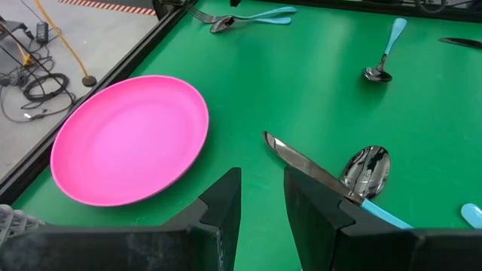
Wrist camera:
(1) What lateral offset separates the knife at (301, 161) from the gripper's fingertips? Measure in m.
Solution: right: 0.054
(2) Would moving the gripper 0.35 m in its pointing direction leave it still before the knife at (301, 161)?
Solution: no
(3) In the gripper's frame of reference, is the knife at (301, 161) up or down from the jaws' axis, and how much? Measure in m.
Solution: down: 0.062
